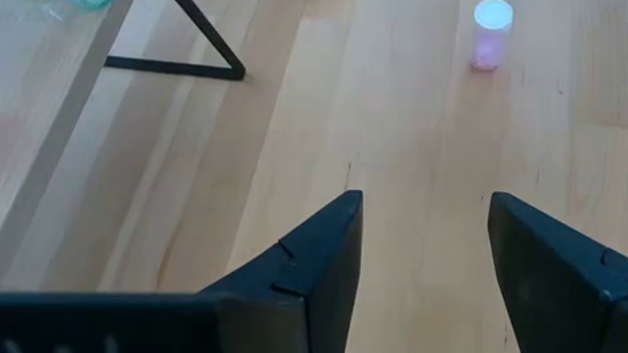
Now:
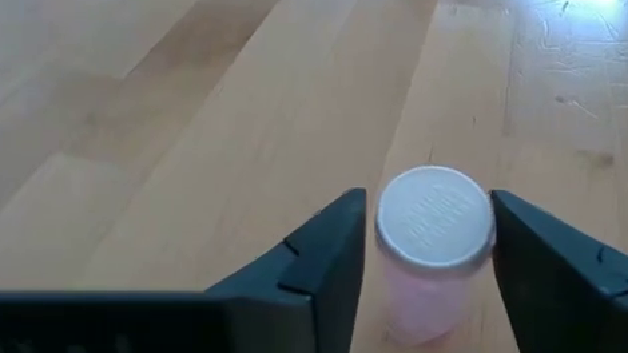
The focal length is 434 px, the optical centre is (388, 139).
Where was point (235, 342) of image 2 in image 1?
on the gripper
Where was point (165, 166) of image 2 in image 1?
[358, 17]
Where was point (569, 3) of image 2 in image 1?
out of view
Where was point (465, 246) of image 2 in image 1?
[504, 23]
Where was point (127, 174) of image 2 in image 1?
[342, 23]
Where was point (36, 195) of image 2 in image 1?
[307, 37]
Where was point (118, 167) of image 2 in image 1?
[336, 20]
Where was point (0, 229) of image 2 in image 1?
[300, 52]
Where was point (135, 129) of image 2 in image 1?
[335, 1]
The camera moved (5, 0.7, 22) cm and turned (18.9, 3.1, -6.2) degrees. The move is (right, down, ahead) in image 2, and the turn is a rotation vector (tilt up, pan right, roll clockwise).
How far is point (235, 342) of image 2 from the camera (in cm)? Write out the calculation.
In image 1: it moves with the camera, so can't triangulate
Depth by eye: about 3.8 cm
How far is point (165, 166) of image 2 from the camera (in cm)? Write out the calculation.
In image 1: (358, 17)
Lens distortion: small
Without the rotation = (358, 17) rotated by (-18.9, -3.1, 6.2) degrees = (341, 159)
Shift in x = 341 - 165 = 176 px
Pixels from centre = 341 - 388 = -47 px
Depth = (focal length * move right - pixels from centre * move ahead) / shift = (434 * 5 - (-47) * 22) / 176 = (2170 - (-1034)) / 176 = 3204 / 176 = 18.2 cm
